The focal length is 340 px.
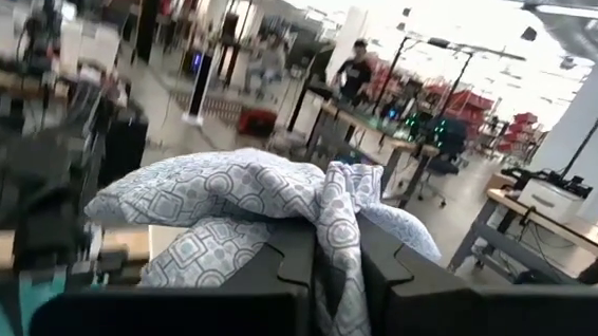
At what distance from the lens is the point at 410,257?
0.224 ft

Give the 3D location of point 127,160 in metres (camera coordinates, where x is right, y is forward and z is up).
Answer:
(-1.171, 2.255, 0.054)

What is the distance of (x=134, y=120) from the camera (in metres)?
2.177

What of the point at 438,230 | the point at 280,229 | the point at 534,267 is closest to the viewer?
the point at 280,229

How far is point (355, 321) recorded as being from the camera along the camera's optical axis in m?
0.071

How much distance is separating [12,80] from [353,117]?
295.4 centimetres

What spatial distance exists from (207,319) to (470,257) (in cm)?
377.7

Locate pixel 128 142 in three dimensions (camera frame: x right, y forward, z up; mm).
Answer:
(-1138, 2203, 172)

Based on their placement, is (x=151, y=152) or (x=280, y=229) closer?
(x=280, y=229)

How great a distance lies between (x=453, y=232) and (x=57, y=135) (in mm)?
4168

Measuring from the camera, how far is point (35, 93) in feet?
4.822

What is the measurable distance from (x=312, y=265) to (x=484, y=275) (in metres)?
3.726

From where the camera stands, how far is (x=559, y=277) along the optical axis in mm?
2447

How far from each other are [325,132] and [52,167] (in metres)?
3.831

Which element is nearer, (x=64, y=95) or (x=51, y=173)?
(x=51, y=173)

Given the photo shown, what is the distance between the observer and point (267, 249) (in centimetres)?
7.1

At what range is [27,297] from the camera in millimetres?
381

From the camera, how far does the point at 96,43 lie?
187.7cm

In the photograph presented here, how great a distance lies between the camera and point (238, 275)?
6.1 cm

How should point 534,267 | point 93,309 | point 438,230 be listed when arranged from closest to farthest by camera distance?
point 93,309, point 534,267, point 438,230

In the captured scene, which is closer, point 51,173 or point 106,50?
point 51,173

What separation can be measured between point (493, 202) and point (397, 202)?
1240mm

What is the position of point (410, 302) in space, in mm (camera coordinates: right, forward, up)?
(16, 51, -20)
